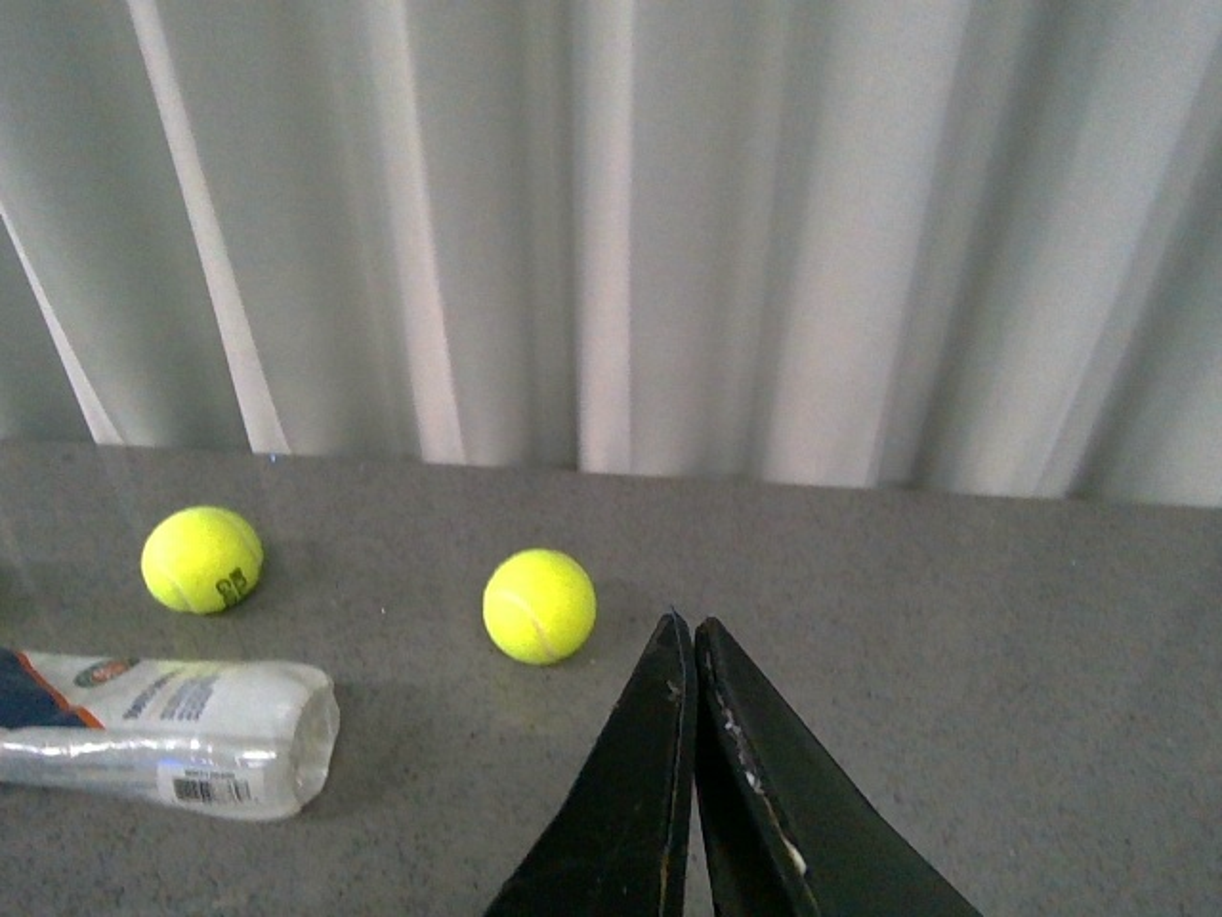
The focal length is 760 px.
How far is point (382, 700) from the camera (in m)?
0.440
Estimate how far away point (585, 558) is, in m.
0.555
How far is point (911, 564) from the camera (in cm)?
55.8
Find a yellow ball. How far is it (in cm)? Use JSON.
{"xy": [541, 593], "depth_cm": 43.6}
